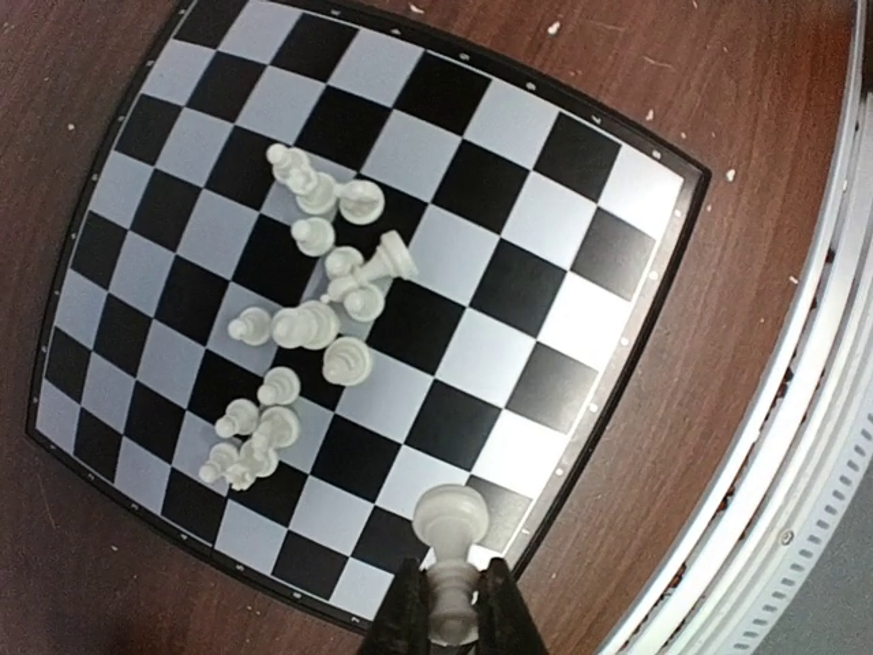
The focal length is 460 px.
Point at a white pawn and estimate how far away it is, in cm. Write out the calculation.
Location: (250, 328)
Edges: (247, 344), (250, 308)
Span in pixels = sqrt((250 - 247)^2 + (344 - 308)^2) = 36 px
True span: about 1.5 cm
Depth = focal length * true span / span in pixels = 460 * 1.5 / 36 = 19.2 cm
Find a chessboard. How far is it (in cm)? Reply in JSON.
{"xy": [543, 214], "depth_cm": 18.2}
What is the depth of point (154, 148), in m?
0.173
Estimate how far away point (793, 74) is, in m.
0.192
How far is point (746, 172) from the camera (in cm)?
19.8
